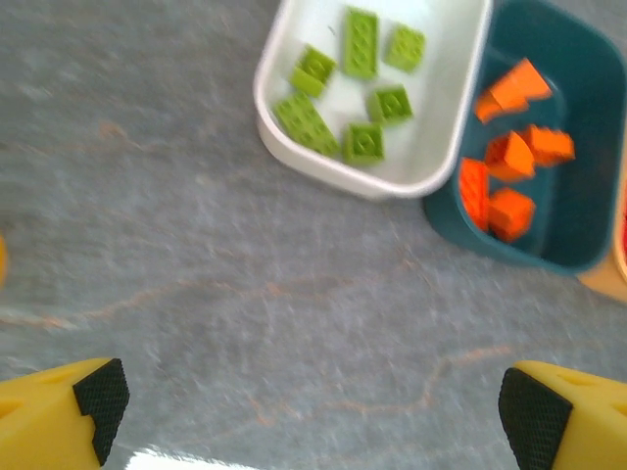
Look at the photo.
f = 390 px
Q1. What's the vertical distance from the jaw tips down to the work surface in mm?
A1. 222 millimetres.

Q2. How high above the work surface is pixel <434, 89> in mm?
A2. 30 millimetres.

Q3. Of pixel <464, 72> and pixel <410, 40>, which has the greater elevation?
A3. Pixel <464, 72>.

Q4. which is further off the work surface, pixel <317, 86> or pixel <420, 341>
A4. Pixel <317, 86>.

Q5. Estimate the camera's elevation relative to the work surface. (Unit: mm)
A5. 315 millimetres.

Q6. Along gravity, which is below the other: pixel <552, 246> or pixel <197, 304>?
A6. Pixel <197, 304>.

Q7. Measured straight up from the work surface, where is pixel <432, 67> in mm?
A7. 20 millimetres.

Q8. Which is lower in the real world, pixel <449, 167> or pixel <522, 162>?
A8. Pixel <522, 162>.

